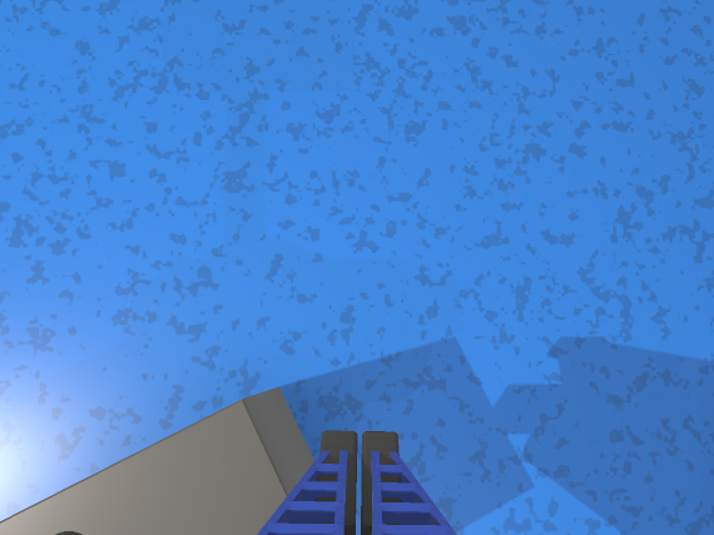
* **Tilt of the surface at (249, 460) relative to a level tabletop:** 0 degrees
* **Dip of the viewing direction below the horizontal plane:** 77 degrees
